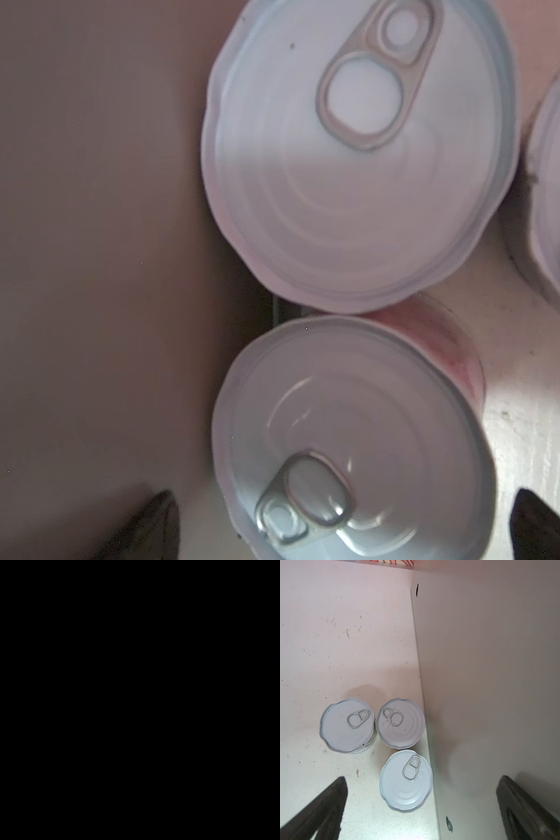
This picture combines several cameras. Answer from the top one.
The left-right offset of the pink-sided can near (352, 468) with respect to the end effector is 0.2 in to the right.
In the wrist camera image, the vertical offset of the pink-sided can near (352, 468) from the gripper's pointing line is 0.3 in up.
